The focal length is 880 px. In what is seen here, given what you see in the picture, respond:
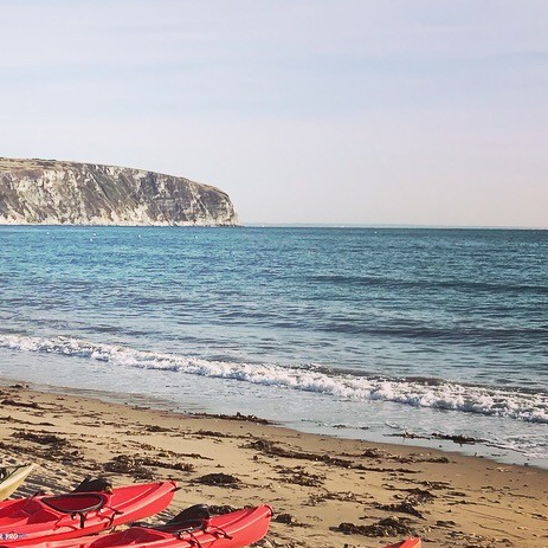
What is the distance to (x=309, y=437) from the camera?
1221 centimetres

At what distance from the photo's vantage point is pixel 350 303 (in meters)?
30.2

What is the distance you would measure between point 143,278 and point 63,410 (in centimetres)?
3158

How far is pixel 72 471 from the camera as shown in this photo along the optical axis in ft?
30.8

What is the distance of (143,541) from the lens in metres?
6.72

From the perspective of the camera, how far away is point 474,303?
101 feet

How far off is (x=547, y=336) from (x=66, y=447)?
1567cm

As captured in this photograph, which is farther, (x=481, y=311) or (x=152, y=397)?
(x=481, y=311)

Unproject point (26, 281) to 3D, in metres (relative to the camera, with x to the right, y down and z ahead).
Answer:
(-11.89, 0.38, 40.98)

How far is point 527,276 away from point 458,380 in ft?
92.9

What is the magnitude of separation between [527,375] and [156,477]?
10136mm

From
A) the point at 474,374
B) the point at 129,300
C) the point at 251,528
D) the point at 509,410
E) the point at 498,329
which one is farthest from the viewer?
the point at 129,300

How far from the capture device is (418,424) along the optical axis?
1343 cm

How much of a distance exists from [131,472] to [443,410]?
650 centimetres

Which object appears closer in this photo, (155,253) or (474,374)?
(474,374)

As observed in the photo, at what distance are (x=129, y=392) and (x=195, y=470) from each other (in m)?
5.58

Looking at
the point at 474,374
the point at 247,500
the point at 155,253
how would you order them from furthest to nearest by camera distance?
the point at 155,253 → the point at 474,374 → the point at 247,500

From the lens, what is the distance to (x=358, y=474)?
10.3 metres

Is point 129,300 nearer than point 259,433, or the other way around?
point 259,433

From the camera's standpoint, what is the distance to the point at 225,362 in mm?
18227

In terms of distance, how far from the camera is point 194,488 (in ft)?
30.1

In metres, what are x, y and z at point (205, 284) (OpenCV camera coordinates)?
(-3.26, 0.52, 40.66)

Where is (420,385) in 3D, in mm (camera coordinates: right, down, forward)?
(2547, 1984, 16116)
